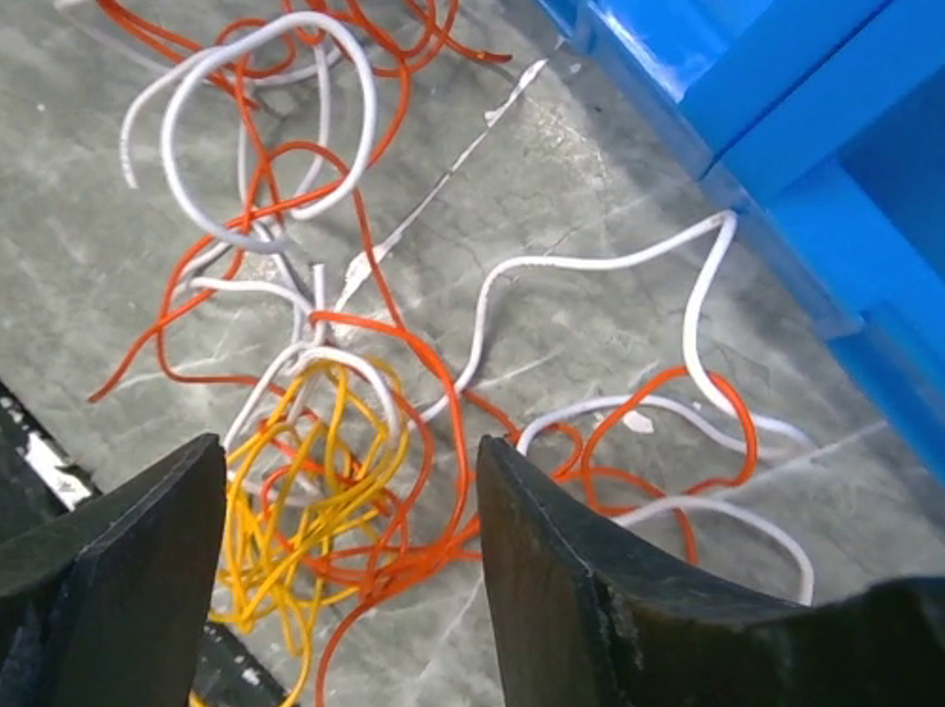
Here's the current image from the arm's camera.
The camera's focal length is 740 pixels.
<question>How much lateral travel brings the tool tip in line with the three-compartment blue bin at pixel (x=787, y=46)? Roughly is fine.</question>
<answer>Something like 7 cm to the right.</answer>
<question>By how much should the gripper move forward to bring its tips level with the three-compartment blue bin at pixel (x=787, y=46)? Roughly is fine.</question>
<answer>About 3 cm along the axis.</answer>
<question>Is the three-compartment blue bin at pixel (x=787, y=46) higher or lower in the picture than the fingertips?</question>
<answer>In the picture, the three-compartment blue bin at pixel (x=787, y=46) appears higher than the fingertips.</answer>
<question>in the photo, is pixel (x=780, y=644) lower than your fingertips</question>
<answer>Yes.</answer>
